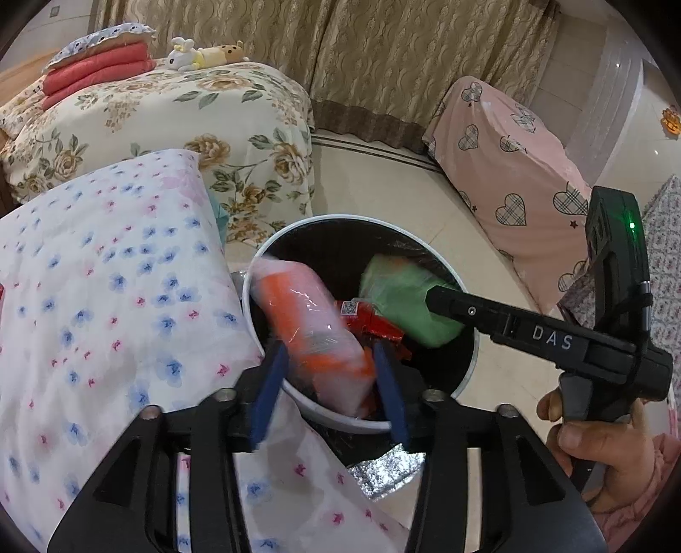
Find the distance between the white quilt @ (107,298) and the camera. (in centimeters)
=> 12.7 centimeters
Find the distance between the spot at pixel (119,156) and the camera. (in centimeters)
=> 56.9 centimeters
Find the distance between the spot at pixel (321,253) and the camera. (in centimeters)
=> 27.2 centimeters
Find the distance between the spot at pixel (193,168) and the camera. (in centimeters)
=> 25.9 centimeters
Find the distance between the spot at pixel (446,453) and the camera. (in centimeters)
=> 5.1 centimeters
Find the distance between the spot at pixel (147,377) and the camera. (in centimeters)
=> 10.8 centimeters
